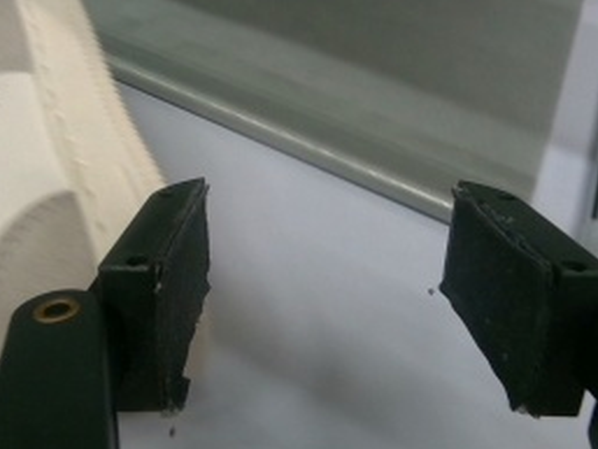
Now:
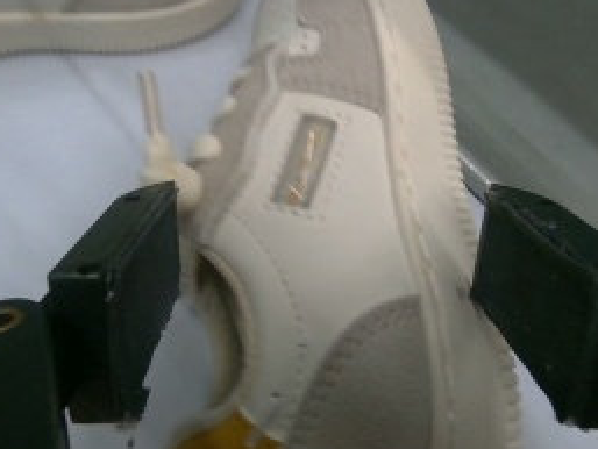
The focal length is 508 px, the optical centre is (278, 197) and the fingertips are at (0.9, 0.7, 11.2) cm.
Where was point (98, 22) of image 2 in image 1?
out of view
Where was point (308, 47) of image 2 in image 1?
out of view
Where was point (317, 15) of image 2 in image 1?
out of view
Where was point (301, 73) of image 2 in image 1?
out of view
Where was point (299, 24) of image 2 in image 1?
out of view
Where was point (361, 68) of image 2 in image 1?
[9, 43]
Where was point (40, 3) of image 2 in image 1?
out of view
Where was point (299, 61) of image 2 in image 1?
out of view
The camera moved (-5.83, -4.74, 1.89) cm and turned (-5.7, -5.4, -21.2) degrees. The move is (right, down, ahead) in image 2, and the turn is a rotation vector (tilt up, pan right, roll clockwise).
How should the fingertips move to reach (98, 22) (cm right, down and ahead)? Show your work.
In image 1: out of view, so can't triangulate
Depth ≈ 18.0 cm
Right of the camera = (x - centre x) × depth / focal length = (98 - 278) × 18.0 / 508 = -6.4 cm
Down from the camera = (y - centre y) × depth / focal length = (22 - 197) × 18.0 / 508 = -6.2 cm
Offset = (right, down, depth) - fingertips = (-6.4, -6.2, 18.0) - (0.9, 0.7, 11.2) = (-7.3, -6.9, 6.8) cm
Between the fingers? no
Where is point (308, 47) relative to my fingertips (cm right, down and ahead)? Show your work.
In image 1: out of view, so can't triangulate
Depth ≈ 12.7 cm
Right of the camera = (x - centre x) × depth / focal length = (308 - 278) × 12.7 / 508 = 0.8 cm
Down from the camera = (y - centre y) × depth / focal length = (47 - 197) × 12.7 / 508 = -3.8 cm
Offset = (right, down, depth) - fingertips = (0.8, -3.8, 12.7) - (0.9, 0.7, 11.2) = (-0.1, -4.5, 1.5) cm
Between the fingers? no
